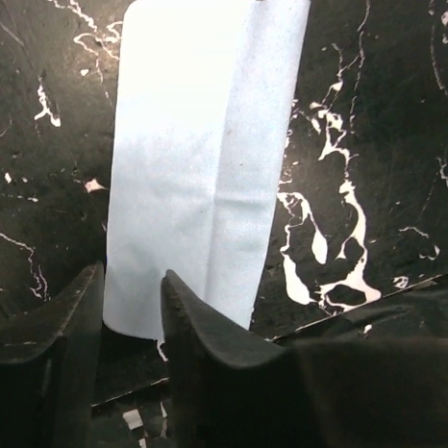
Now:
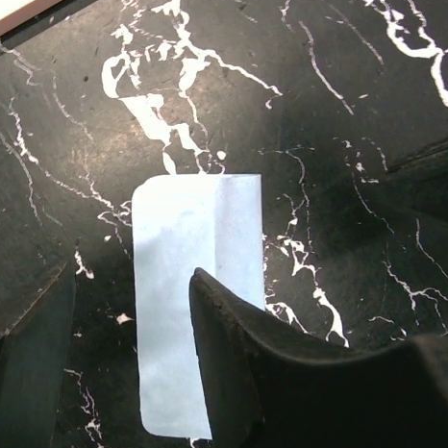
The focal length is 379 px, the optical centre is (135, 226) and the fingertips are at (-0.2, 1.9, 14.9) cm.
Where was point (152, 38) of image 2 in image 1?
out of view
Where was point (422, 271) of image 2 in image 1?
out of view
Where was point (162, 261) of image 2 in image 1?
[154, 114]
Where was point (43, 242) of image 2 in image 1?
out of view
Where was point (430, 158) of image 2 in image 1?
out of view
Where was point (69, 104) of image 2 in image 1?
out of view
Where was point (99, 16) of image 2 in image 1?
out of view
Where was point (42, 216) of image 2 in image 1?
out of view
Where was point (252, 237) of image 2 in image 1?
[280, 93]
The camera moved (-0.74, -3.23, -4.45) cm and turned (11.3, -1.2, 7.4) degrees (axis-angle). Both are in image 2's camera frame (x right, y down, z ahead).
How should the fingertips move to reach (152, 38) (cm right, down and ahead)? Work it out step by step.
In image 1: out of view, so can't triangulate
Depth by eye ≈ 18.8 cm
Right of the camera = (x - centre x) * depth / focal length = (152 - 135) * 18.8 / 379 = 0.8 cm
Down from the camera = (y - centre y) * depth / focal length = (38 - 226) * 18.8 / 379 = -9.3 cm
Offset = (right, down, depth) - fingertips = (0.8, -9.3, 18.8) - (-0.2, 1.9, 14.9) = (1.0, -11.2, 3.9) cm
Between the fingers? no
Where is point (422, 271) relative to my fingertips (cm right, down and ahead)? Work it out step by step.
In image 1: out of view, so can't triangulate
Depth by eye ≈ 19.9 cm
Right of the camera ≈ 15.3 cm
Down from the camera ≈ 2.4 cm
Offset = (right, down, depth) - fingertips = (15.3, 2.4, 19.9) - (-0.2, 1.9, 14.9) = (15.5, 0.5, 5.0) cm
Between the fingers? no
